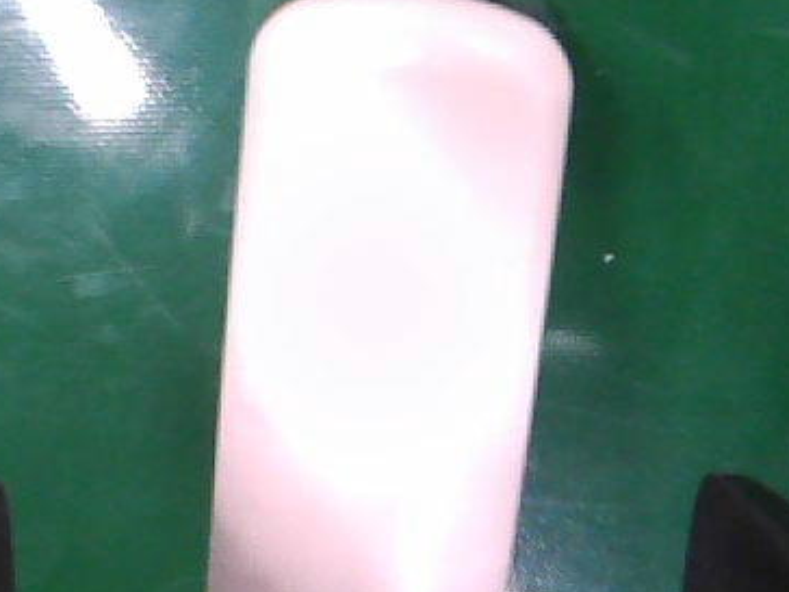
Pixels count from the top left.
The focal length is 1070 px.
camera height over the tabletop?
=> 0.179 m
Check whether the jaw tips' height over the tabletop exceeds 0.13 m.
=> no
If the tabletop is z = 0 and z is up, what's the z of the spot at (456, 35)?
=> 0.054 m
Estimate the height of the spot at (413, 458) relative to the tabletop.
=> 0.058 m
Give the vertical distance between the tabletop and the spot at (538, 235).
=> 0.052 m
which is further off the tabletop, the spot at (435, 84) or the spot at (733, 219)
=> the spot at (435, 84)
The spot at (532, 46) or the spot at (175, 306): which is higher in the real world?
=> the spot at (532, 46)
